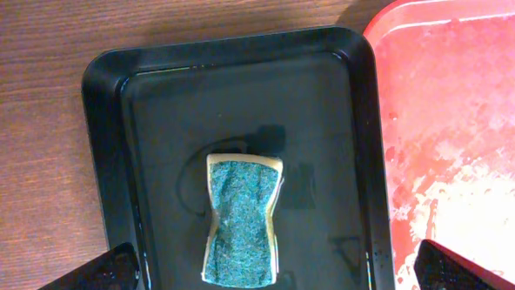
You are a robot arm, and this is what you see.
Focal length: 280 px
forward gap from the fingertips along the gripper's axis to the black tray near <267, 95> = 15 centimetres.
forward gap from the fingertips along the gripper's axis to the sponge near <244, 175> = 10 centimetres.
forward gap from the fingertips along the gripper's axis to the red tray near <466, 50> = 17 centimetres.
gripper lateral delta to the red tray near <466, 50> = 15 centimetres to the right.
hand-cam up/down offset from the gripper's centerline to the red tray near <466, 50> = 5 centimetres up.
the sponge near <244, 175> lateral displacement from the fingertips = 2 centimetres to the left.
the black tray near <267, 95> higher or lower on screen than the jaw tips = Higher.
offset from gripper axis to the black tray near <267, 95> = 1 centimetre to the left / 2 centimetres up.
